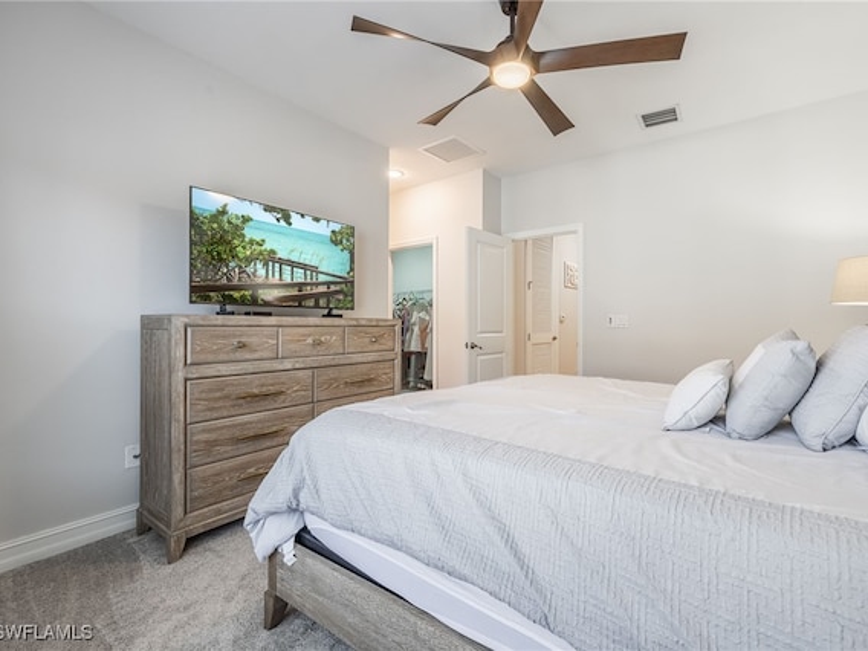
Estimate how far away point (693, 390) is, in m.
1.205
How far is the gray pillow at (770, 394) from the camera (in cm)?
111.5
